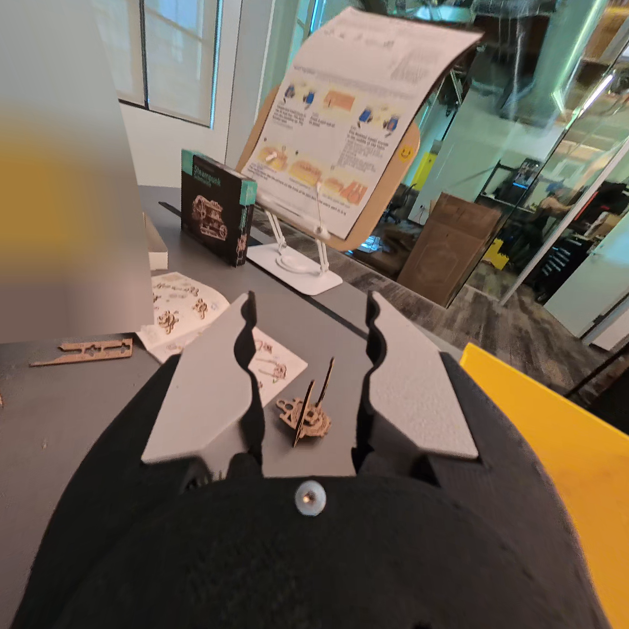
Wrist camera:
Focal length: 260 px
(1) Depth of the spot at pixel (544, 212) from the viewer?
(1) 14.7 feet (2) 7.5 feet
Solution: 1
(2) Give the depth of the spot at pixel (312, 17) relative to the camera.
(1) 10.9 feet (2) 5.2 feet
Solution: 1
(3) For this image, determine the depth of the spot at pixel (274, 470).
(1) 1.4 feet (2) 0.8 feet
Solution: 2
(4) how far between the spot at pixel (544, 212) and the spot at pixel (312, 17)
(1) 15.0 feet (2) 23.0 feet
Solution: 1
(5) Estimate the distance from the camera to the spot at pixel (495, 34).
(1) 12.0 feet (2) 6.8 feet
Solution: 1
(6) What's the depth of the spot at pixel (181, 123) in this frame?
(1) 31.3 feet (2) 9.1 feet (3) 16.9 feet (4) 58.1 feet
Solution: 2
